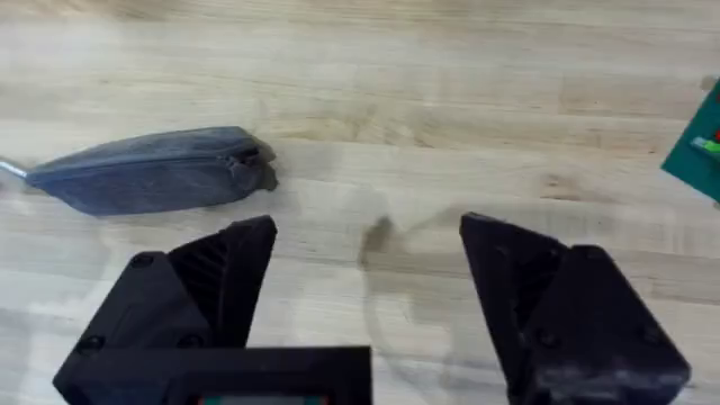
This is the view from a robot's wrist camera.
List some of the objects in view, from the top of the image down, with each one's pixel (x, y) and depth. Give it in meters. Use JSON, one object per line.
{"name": "green board", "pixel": [692, 161], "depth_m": 0.414}
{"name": "dark gray pouch", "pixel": [214, 165], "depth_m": 0.402}

